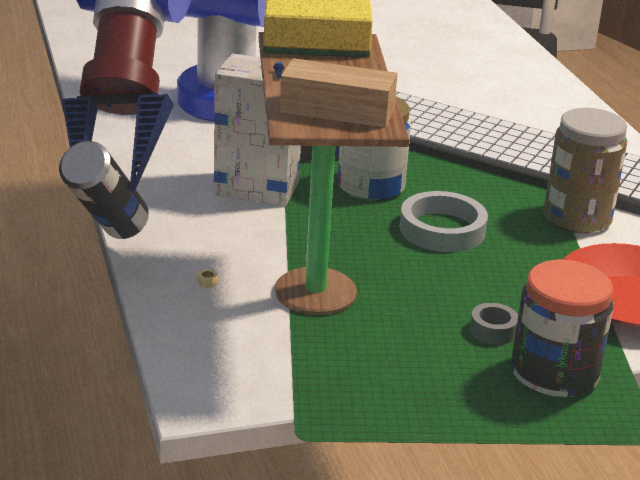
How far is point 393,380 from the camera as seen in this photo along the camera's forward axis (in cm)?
122.9

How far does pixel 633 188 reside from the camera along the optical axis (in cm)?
156.0

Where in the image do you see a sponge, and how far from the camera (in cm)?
(318, 27), 126.7 cm

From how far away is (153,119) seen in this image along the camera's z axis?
1354 millimetres

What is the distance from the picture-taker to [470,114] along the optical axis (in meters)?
1.720

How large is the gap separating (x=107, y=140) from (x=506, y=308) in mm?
594

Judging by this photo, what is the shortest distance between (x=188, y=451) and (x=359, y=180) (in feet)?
1.557

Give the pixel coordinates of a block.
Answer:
(338, 92)

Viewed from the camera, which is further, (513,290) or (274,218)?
(274,218)

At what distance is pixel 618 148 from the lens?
1.440 metres

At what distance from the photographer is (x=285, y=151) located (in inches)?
58.06

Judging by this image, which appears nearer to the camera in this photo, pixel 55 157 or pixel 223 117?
pixel 223 117

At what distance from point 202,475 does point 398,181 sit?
98.9cm

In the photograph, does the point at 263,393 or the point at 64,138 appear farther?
the point at 64,138

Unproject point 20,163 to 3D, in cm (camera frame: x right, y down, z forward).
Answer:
(-77.0, -19.7, 332.8)

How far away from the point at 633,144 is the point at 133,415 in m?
1.176

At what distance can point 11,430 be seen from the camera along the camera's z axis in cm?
241.1

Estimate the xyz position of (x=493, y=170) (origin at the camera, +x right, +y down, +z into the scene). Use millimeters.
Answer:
(216, -86, 1608)

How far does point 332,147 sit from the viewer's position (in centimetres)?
125.8
